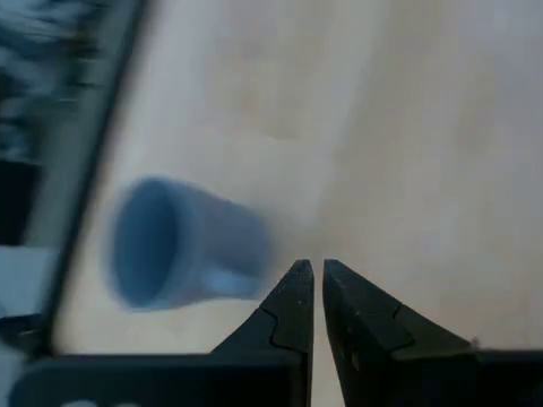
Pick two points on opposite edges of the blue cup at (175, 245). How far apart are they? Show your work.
Physical size: about 11.2 cm
Edges: (114, 240), (268, 255)
Size in the image = sqrt((268 - 114)^2 + (255 - 240)^2) = 155 px
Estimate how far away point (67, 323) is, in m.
0.433
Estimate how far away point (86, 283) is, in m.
0.423
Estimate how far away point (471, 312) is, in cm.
20.9
